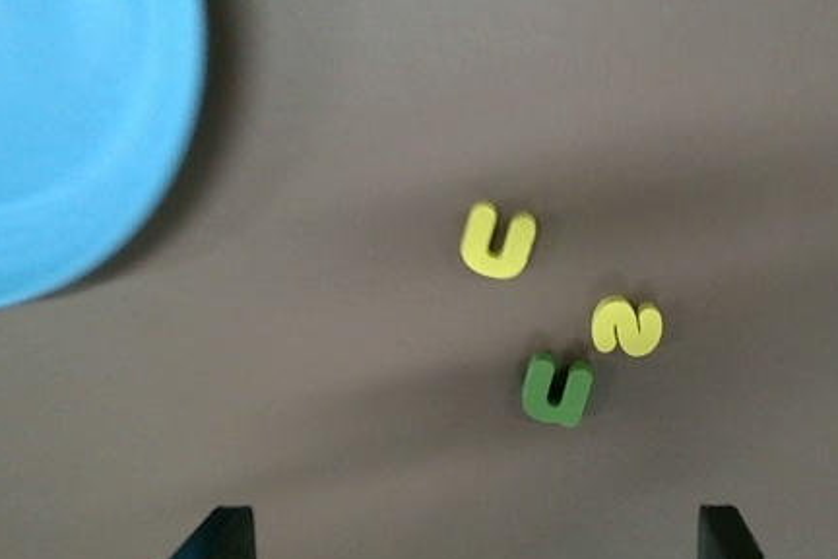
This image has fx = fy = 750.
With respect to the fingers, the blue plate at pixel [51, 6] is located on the left.
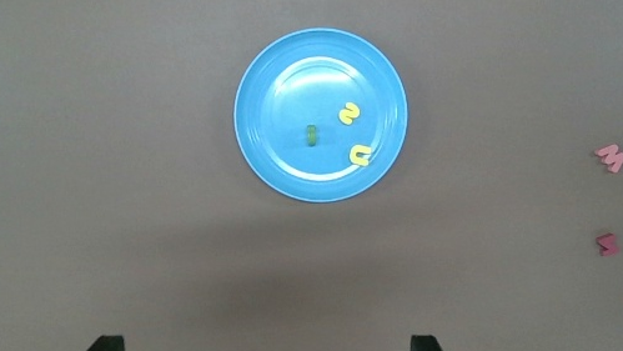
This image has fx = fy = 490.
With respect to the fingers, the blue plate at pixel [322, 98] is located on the right.
